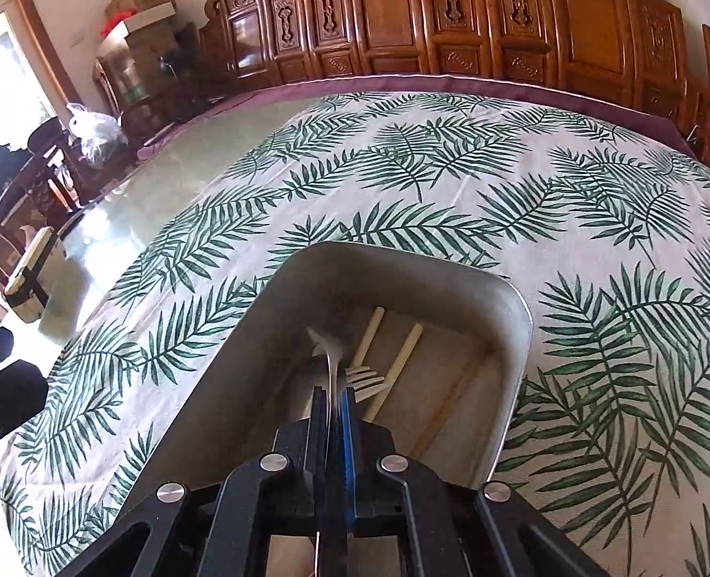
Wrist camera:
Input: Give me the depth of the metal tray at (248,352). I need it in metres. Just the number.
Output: 0.152
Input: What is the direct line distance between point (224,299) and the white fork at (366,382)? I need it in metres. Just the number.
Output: 0.134
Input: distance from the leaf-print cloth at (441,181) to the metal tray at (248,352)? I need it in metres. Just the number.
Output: 0.226
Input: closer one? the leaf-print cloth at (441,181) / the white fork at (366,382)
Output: white fork
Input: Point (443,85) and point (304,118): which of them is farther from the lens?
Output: point (443,85)
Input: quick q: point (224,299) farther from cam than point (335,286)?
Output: yes
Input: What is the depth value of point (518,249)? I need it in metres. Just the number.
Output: 0.213
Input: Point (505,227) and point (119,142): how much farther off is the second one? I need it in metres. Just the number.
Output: 0.996
